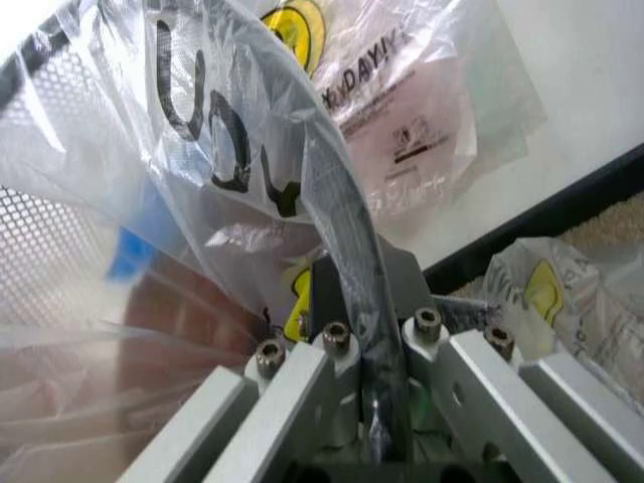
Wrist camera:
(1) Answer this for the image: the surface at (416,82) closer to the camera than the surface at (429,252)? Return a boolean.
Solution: true
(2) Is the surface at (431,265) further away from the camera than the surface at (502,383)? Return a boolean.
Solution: true
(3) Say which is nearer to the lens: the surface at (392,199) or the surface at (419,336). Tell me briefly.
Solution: The surface at (419,336), it seems.
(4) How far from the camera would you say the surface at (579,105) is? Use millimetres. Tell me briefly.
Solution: The surface at (579,105) sits about 348 millimeters away.
